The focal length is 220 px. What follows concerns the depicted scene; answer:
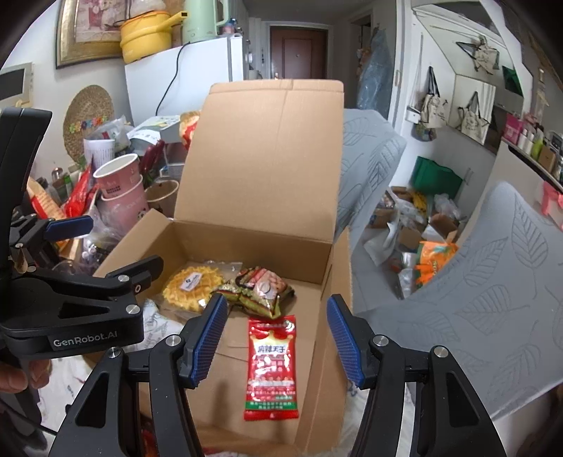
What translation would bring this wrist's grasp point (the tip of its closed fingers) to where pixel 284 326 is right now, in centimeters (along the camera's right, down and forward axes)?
(0.8, 7.2, 12.8)

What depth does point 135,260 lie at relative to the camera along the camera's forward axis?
232 mm

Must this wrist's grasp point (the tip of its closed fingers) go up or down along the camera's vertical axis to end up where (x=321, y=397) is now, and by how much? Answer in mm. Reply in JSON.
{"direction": "down", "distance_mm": 79}

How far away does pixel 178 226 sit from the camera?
299 millimetres

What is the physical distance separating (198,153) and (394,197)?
160.0 cm

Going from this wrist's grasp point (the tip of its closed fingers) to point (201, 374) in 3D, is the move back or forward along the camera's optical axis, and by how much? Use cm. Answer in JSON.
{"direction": "back", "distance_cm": 6.0}

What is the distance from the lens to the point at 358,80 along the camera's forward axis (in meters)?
1.481

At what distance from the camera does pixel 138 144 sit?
43.0 centimetres

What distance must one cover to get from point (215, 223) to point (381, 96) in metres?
1.800

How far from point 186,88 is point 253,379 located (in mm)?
916

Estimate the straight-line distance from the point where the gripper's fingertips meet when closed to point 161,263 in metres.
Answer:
0.087

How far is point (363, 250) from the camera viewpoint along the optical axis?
1402 mm

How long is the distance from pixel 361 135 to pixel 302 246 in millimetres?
349

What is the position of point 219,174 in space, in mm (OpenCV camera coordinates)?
(-80, -92, 286)

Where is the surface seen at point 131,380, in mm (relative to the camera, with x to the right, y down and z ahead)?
(-58, 56, 58)

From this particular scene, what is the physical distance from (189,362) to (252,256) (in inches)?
9.50

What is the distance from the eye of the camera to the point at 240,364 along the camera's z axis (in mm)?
227

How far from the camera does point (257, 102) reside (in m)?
0.284

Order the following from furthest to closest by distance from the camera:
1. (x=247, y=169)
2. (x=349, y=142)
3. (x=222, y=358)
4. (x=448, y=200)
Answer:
1. (x=448, y=200)
2. (x=349, y=142)
3. (x=247, y=169)
4. (x=222, y=358)

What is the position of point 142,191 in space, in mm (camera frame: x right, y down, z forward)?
(-239, -86, 325)

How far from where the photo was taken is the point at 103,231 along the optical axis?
10.57 inches

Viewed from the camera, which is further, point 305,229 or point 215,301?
point 305,229

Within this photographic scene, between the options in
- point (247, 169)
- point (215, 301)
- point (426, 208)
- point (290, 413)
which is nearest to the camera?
point (215, 301)

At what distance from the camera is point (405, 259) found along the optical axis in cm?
110.0

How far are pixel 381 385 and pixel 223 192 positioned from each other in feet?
0.914

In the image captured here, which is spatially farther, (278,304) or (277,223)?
(277,223)

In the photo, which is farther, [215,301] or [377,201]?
[377,201]
